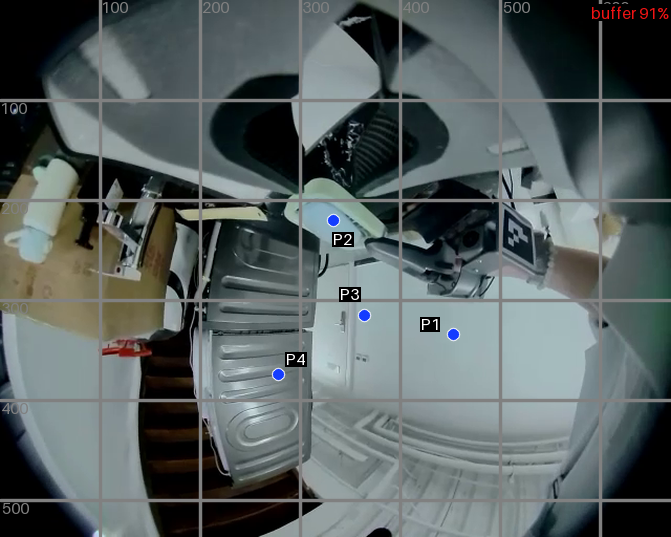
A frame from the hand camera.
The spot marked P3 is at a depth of 244.6 cm.
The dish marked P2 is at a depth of 17.4 cm.
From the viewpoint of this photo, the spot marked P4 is 63.9 cm away.
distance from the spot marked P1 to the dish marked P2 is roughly 207.6 cm
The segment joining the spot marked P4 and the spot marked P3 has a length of 196.3 cm.
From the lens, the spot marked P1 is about 151.5 cm away.
